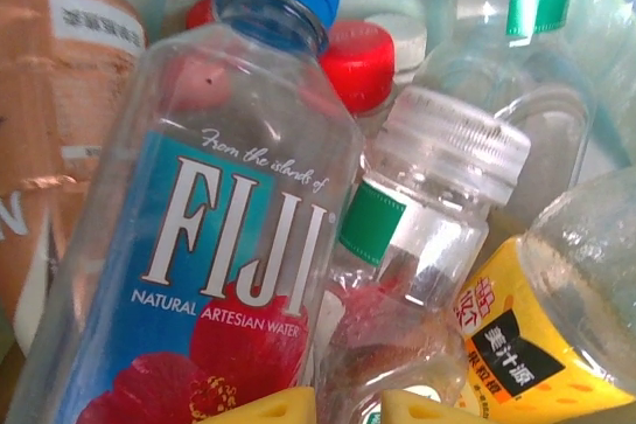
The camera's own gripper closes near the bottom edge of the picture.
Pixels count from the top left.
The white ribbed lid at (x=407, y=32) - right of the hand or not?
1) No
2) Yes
2
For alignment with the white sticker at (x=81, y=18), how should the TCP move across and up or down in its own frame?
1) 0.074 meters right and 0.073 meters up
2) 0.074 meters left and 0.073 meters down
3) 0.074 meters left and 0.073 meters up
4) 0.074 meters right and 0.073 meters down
3
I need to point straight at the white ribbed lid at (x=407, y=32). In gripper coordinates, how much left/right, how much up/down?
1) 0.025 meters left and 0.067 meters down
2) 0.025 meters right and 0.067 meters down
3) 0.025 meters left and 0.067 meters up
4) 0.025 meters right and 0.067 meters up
4
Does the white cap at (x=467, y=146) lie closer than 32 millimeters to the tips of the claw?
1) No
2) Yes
1
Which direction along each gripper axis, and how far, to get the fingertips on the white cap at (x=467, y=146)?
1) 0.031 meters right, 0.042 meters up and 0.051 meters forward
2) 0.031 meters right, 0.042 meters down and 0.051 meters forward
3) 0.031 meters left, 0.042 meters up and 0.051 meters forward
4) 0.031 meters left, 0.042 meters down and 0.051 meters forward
1
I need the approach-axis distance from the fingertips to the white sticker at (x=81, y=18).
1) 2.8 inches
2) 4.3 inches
1
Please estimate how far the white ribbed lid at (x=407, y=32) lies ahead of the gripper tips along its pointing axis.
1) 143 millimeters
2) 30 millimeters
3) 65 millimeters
1
